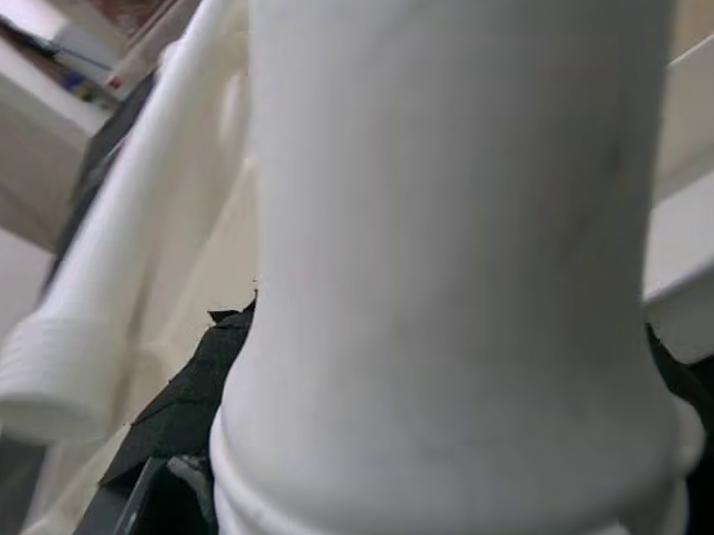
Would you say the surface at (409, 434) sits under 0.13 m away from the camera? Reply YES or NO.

YES

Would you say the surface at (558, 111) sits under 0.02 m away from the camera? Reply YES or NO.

NO

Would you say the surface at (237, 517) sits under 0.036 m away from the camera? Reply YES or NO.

NO

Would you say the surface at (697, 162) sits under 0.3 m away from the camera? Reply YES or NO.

YES

